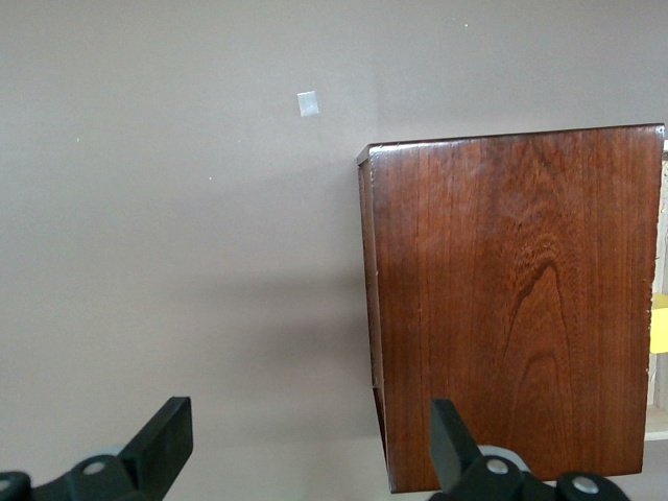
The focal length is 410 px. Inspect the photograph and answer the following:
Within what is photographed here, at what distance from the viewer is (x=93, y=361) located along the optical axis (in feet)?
1.954

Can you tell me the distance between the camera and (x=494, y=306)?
36.9 cm

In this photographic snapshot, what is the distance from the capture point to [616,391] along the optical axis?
38.6 cm

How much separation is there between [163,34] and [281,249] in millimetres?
318

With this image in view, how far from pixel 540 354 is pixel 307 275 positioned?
0.313m

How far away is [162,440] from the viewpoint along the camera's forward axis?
0.414 ft

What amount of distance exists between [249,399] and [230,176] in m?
0.329

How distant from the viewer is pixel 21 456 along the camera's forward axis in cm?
62.0

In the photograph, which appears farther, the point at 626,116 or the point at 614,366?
the point at 626,116

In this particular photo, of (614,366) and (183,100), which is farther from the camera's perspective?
(183,100)

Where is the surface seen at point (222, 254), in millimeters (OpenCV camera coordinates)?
(-161, -1, 570)

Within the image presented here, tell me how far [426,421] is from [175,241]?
0.402 m

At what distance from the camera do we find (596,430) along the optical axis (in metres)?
0.393

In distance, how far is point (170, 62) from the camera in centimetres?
52.5

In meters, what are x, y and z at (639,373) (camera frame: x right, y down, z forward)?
(0.289, 0.113, 0.383)

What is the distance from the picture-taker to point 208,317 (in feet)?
1.921

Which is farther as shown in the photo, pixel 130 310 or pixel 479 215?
pixel 130 310

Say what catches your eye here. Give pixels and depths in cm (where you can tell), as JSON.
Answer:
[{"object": "block", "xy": [660, 323]}, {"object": "box", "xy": [513, 303], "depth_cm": 36.9}]
